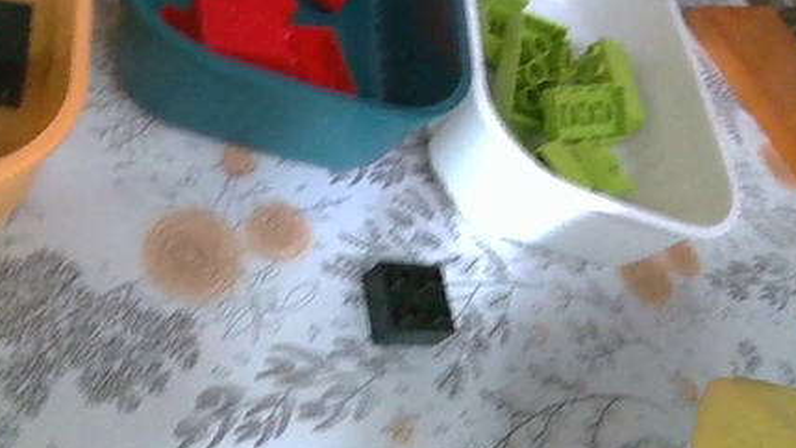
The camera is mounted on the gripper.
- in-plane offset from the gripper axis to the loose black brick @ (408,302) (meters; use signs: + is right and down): +0.03, +0.11
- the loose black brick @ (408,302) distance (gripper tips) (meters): 0.21
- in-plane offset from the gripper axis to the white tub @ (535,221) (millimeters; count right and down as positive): +101, +105
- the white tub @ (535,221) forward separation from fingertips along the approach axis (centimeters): 23
